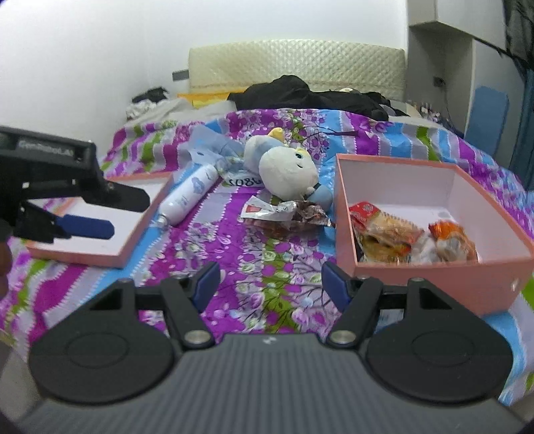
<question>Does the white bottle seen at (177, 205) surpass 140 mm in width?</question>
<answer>no</answer>
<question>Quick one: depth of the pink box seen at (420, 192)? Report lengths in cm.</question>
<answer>50.8 cm</answer>
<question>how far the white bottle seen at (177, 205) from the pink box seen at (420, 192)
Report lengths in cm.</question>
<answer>54.5 cm</answer>
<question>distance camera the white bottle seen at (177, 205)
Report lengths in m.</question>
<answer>0.485 m</answer>
